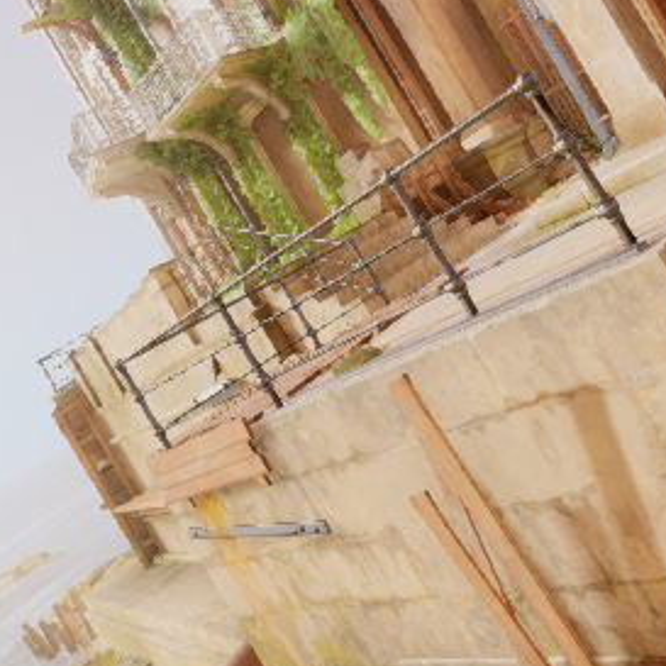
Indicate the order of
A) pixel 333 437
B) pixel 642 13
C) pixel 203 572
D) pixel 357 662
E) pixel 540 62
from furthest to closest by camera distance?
1. pixel 203 572
2. pixel 540 62
3. pixel 642 13
4. pixel 357 662
5. pixel 333 437

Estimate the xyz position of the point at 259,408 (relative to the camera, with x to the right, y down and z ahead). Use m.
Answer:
(-0.58, 0.58, 6.51)

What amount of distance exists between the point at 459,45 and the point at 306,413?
1119cm

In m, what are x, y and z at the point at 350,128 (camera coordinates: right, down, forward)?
(0.40, -4.56, 16.79)

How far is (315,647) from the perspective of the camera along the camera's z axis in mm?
6779

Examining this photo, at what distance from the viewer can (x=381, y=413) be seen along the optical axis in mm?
4979

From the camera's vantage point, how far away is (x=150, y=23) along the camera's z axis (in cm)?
1963

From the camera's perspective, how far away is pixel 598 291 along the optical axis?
359cm

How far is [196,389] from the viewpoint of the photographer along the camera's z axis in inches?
577

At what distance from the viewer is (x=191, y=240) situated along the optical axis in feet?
78.4

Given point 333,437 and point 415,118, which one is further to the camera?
point 415,118

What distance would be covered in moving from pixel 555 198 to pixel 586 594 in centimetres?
477

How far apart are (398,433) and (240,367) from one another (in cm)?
802

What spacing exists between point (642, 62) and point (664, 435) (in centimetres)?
600

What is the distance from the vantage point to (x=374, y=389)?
493 centimetres

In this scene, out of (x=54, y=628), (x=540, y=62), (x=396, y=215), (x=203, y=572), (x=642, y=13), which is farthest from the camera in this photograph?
(x=54, y=628)

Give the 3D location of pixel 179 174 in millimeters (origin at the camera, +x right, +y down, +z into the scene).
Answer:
(-4018, -4283, 20614)

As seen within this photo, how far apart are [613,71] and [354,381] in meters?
5.66

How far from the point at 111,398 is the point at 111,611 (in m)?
5.15

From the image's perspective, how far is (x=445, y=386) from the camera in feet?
14.8

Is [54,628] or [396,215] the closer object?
[396,215]

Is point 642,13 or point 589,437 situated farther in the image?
point 642,13

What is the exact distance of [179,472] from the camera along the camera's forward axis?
6924mm
